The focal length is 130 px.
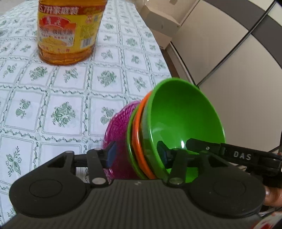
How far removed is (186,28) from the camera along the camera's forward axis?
4.441 ft

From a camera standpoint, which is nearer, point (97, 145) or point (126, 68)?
point (97, 145)

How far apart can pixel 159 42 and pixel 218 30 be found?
709mm

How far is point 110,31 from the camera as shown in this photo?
0.425 metres

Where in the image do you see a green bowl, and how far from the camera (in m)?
(183, 116), 0.199 m

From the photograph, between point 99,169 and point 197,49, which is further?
point 197,49

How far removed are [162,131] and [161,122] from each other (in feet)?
0.042

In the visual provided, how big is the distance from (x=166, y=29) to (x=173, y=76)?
0.558 m

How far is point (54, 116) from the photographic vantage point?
0.206 m

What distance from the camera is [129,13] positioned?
2.143 feet

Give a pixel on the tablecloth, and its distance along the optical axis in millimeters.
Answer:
[74,92], 250 millimeters

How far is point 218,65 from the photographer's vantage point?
0.992m

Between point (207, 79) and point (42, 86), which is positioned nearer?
point (42, 86)

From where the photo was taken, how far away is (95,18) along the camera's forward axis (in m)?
0.226

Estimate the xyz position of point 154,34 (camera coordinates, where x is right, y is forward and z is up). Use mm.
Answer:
(198, 1287, 868)

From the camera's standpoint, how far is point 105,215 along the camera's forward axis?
38mm

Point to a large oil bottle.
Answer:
(69, 33)

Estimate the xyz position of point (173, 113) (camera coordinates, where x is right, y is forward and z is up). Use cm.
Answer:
(5.6, 19.8, -0.2)

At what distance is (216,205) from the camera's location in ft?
0.122

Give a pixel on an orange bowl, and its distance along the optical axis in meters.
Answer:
(137, 127), 0.124 meters

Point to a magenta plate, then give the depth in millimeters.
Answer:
(116, 127), 198 millimeters

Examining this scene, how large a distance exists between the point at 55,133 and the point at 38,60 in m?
0.212
